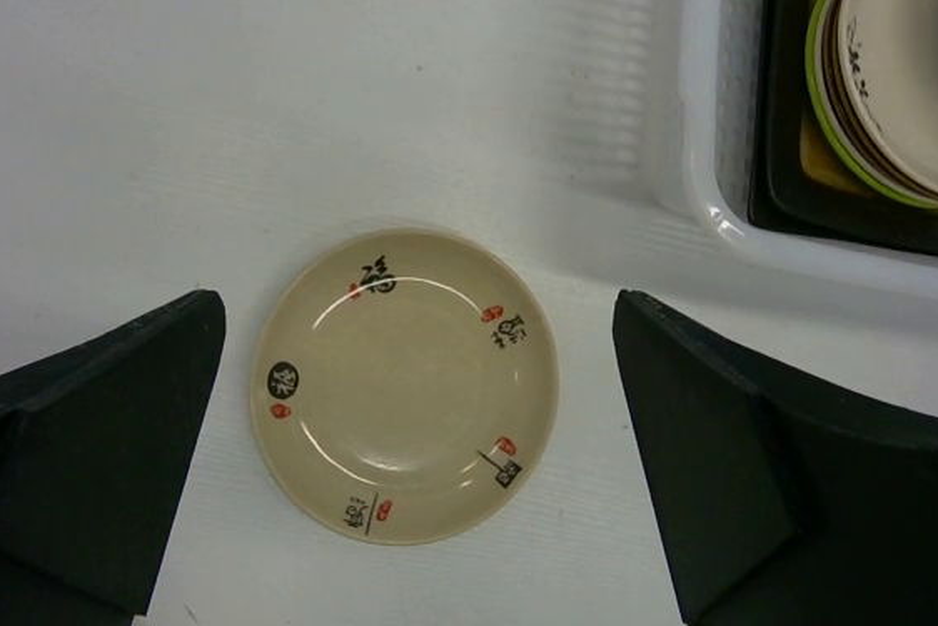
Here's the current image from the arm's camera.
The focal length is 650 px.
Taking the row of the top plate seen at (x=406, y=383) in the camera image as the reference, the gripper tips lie above it.
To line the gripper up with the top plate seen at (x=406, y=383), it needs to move 1.2 centimeters left.
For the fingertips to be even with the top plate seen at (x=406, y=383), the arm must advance 6.6 centimeters.
